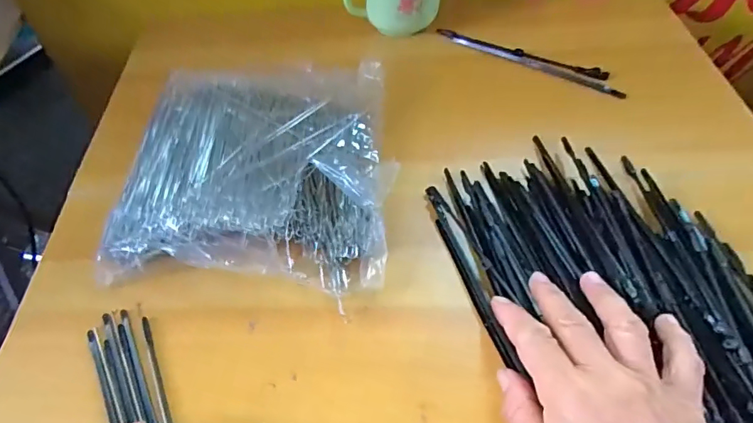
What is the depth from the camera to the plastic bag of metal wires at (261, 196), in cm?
39.2
